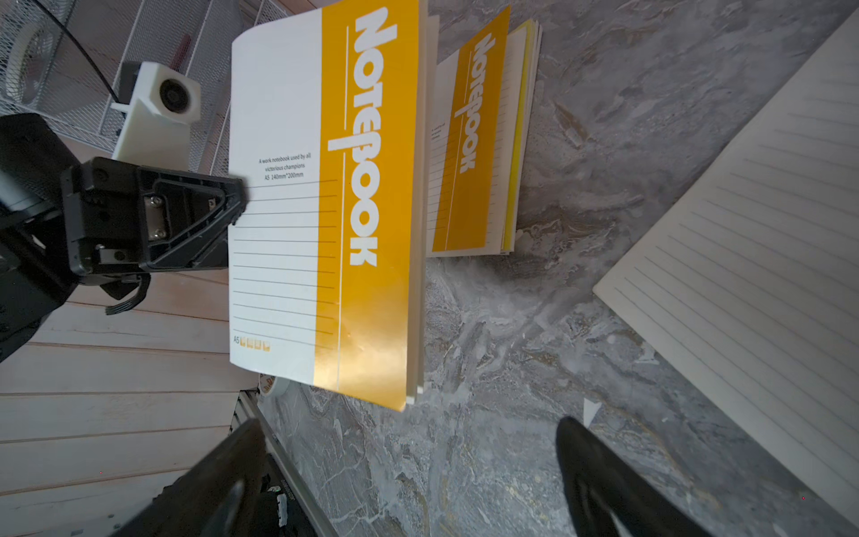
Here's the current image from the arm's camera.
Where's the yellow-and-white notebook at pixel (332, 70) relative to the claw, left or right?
left

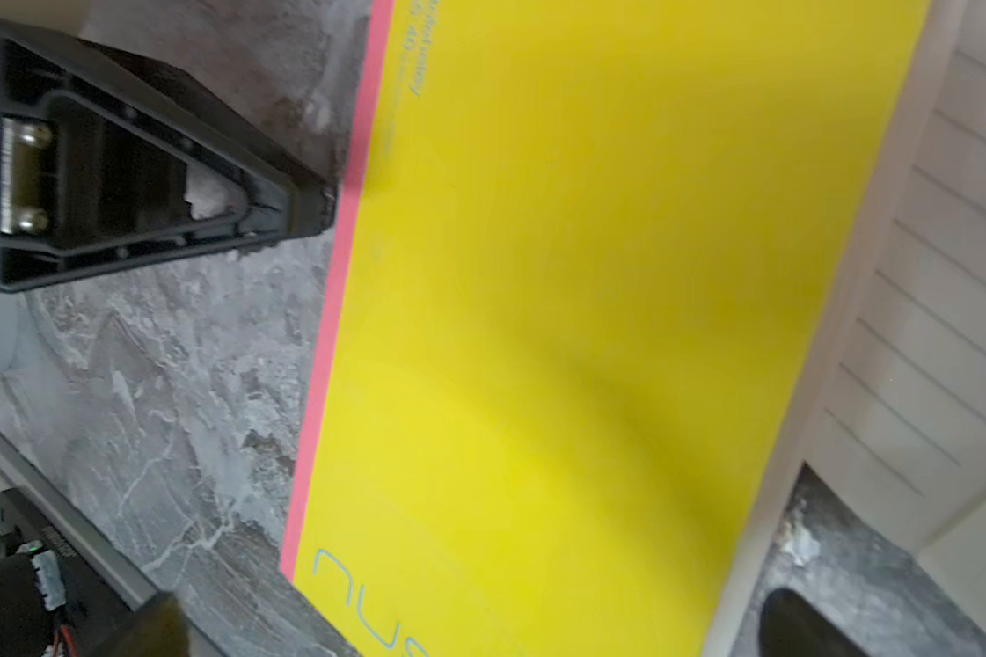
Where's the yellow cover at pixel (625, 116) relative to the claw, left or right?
right

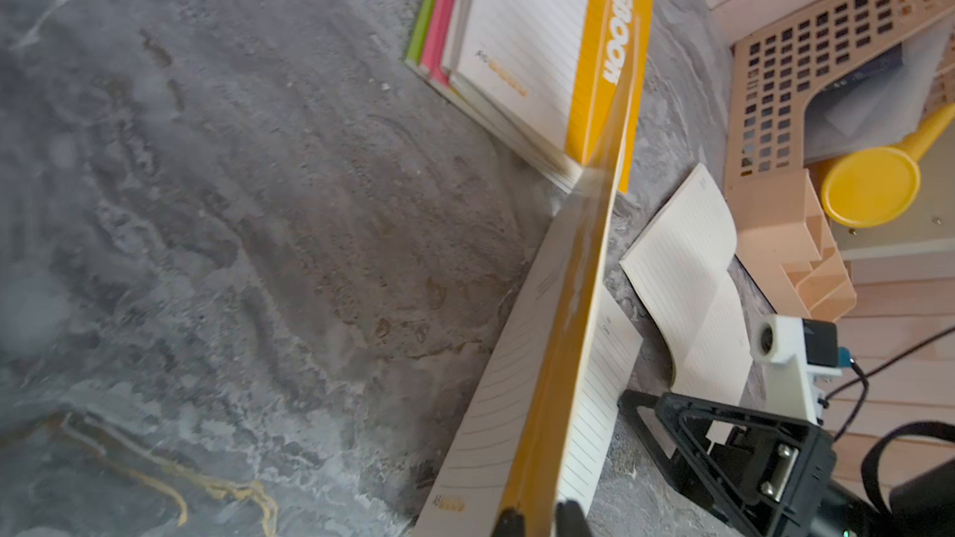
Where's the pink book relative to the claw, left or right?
left

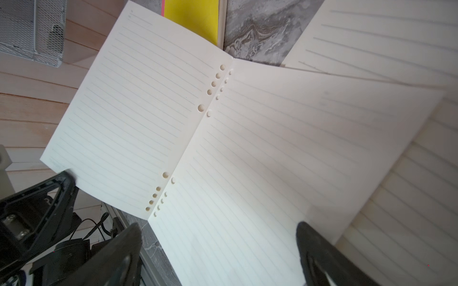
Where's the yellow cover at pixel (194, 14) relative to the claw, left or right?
left

